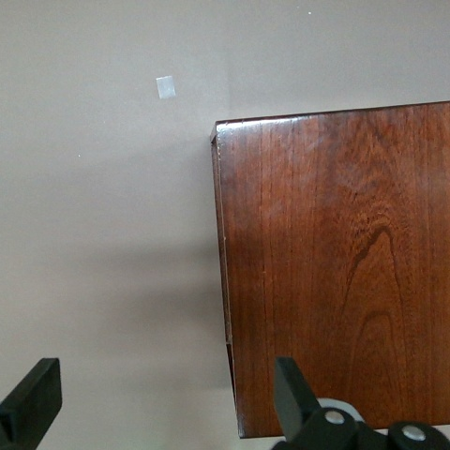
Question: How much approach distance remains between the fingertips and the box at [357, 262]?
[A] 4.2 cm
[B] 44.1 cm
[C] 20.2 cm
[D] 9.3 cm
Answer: C

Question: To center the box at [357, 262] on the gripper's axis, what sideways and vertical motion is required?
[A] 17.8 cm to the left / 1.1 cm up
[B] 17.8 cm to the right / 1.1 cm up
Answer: B

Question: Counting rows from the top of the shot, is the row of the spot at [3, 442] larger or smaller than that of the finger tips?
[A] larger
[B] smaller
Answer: A

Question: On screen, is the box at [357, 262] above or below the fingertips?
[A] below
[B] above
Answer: B

